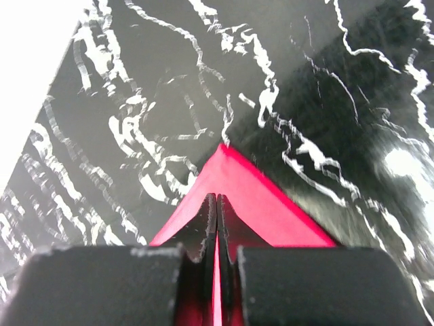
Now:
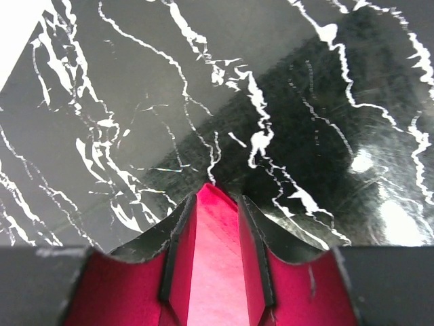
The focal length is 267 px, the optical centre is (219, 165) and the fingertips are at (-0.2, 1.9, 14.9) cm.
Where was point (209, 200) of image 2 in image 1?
[225, 160]
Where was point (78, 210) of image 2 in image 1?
[113, 183]
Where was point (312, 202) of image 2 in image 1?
[319, 152]
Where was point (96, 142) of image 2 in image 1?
[128, 117]
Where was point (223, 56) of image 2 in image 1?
[231, 23]
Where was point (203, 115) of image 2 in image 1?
[217, 80]
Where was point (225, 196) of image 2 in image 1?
[239, 155]
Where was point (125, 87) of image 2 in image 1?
[150, 64]
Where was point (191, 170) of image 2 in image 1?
[208, 133]
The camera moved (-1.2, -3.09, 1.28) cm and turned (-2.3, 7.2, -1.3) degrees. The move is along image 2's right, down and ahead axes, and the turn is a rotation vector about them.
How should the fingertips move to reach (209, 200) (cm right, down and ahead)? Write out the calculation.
In image 1: (225, 160)
Lens distortion: small
Corrected for the turn = (225, 160) rotated by (2.3, -7.2, 1.3) degrees = (192, 149)
Disparity in y = 149 − 200 = -51 px
Pixels from centre = 149 − 165 = -16 px
Depth = (focal length × move down − pixels from centre × move ahead) ÷ disparity = (267 × (-3.09) − (-16) × 1.28) ÷ (-51) = (-825.03 − (-20.48)) ÷ (-51) = -804.55 ÷ (-51) = 15.8 cm
Right of the camera = (x − centre x) × depth ÷ focal length = (209 − 219) × 15.8 ÷ 267 = -0.6 cm
Down from the camera = (y − centre y) × depth ÷ focal length = (200 − 165) × 15.8 ÷ 267 = 2.1 cm
From the fingertips = (right, down, depth) − fingertips = (-0.6, 2.1, 15.8) − (-0.2, 1.9, 14.9) = (-0.4, 0.2, 0.9) cm
Is that point where the fingertips would close? yes
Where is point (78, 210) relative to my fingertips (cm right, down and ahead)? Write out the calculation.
In image 1: (113, 183)
Lens distortion: small
Corrected for the turn = (113, 183) rotated by (2.3, -7.2, 1.3) degrees = (72, 170)
Disparity in y = 170 − 210 = -40 px
Pixels from centre = 170 − 165 = 5 px
Depth = (focal length × move down − pixels from centre × move ahead) ÷ disparity = (267 × (-3.09) − 5 × 1.28) ÷ (-40) = (-825.03 − 6.4) ÷ (-40) = -831.43 ÷ (-40) = 20.8 cm
Right of the camera ≈ -11.2 cm
Down from the camera ≈ 3.5 cm
From the fingertips = (right, down, depth) − fingertips = (-11.2, 3.5, 20.8) − (-0.2, 1.9, 14.9) = (-11.0, 1.6, 5.9) cm
Is that point where the fingertips would close? no
